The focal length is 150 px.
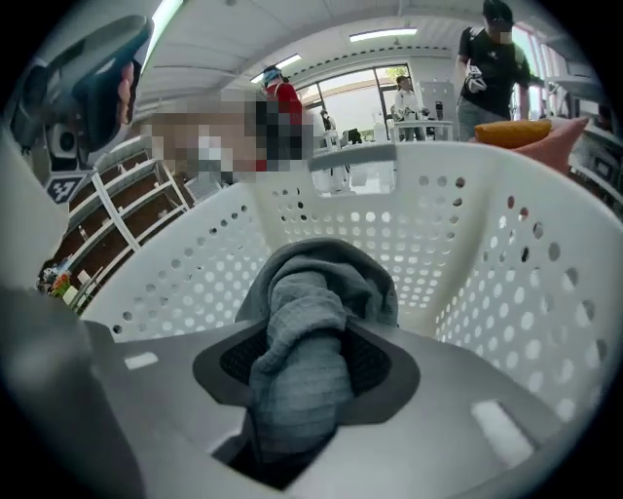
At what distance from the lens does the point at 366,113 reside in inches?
127.73

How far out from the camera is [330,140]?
1644 mm

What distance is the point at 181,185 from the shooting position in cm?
212.2

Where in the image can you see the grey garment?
(313, 279)

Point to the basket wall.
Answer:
[487, 254]
